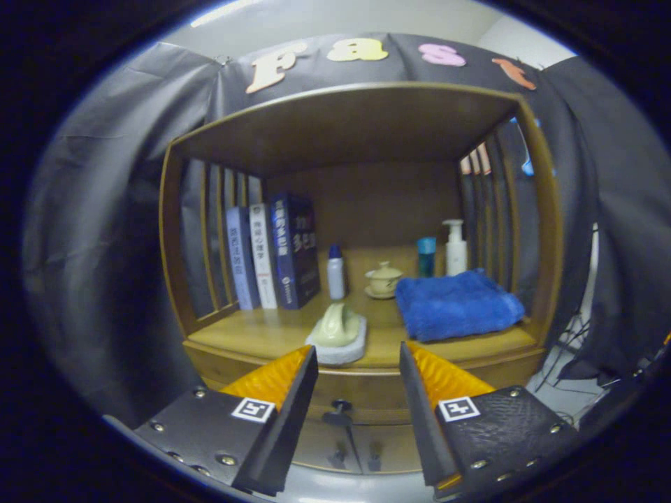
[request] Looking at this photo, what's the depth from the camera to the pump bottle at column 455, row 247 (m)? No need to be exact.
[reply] 0.44 m
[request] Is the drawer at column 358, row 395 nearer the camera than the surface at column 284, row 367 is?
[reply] no
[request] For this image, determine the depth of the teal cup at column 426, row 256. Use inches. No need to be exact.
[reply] 18 in
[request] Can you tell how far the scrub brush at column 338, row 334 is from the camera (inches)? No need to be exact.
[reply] 10 in
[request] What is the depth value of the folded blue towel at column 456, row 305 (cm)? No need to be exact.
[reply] 27 cm
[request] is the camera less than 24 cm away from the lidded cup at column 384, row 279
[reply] no
